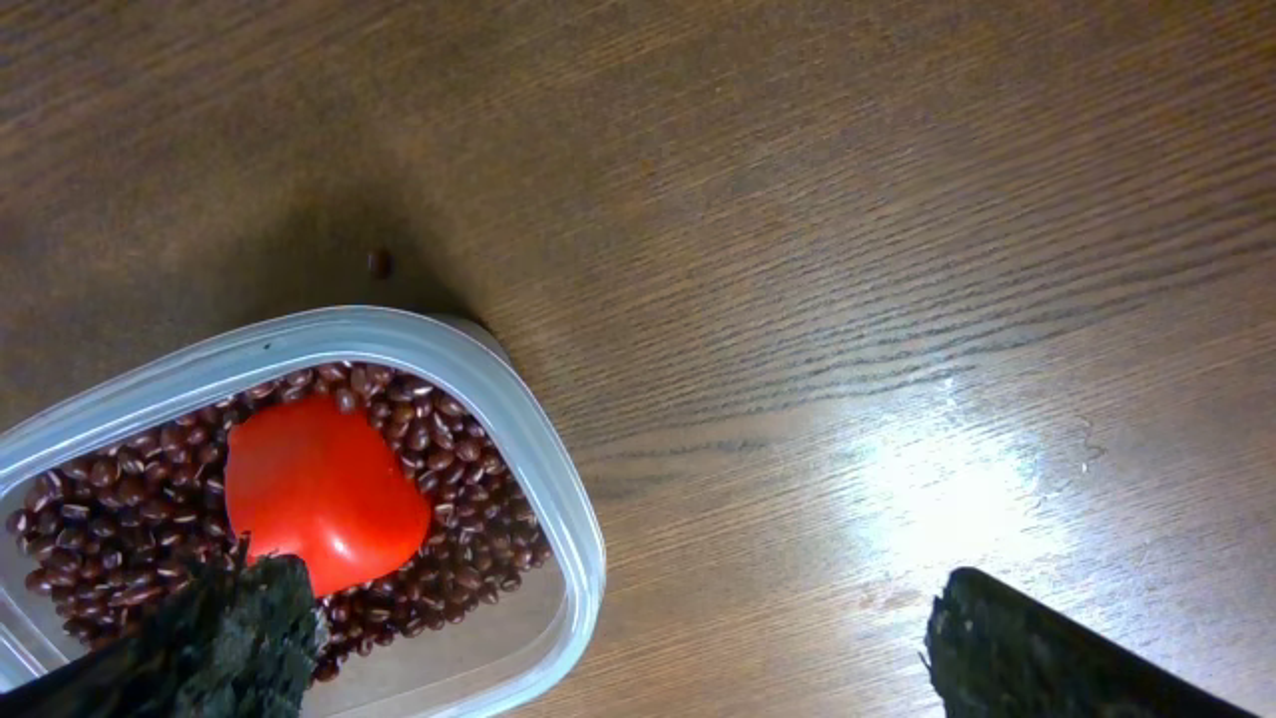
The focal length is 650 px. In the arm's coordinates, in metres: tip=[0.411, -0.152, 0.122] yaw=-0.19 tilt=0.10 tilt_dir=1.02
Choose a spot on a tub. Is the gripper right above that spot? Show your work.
Tub: pixel (549, 469)
Going straight down, the gripper lands at: (620, 336)
Error right in the image ~ -0.017 m
Error up in the image ~ -0.011 m
Image right, in the arm's axes = (cos(yaw), sin(yaw)) = (cos(-0.19), sin(-0.19)) = (0.982, -0.189)
Image up, in the arm's axes = (-sin(yaw), cos(yaw)) = (0.189, 0.982)
Move = error right * image right + error up * image up = -0.017 * (0.982, -0.189) + (-0.011) * (0.189, 0.982) = (-0.019, -0.008) m
Goal = tip + move = (0.411, -0.152) + (-0.019, -0.008) = (0.392, -0.160) m
Length of the move = sqrt((-0.019)**2 + (-0.008)**2) = 0.021 m
Lined up (within 0.02 m)? 0.021 >= 0.02, so no
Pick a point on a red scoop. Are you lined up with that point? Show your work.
Red scoop: pixel (321, 489)
Going straight down, the gripper lands at: (620, 336)
Error right in the image ~ -0.079 m
Error up in the image ~ -0.024 m
Image right, in the arm's axes = (cos(yaw), sin(yaw)) = (cos(-0.19), sin(-0.19)) = (0.982, -0.189)
Image up, in the arm's axes = (-sin(yaw), cos(yaw)) = (0.189, 0.982)
Move = error right * image right + error up * image up = -0.079 * (0.982, -0.189) + (-0.024) * (0.189, 0.982) = (-0.082, -0.009) m
Goal = tip + move = (0.411, -0.152) + (-0.082, -0.009) = (0.329, -0.161) m
Length of the move = sqrt((-0.082)**2 + (-0.009)**2) = 0.082 m
Lined up (within 0.02 m)? 0.082 >= 0.02, so no
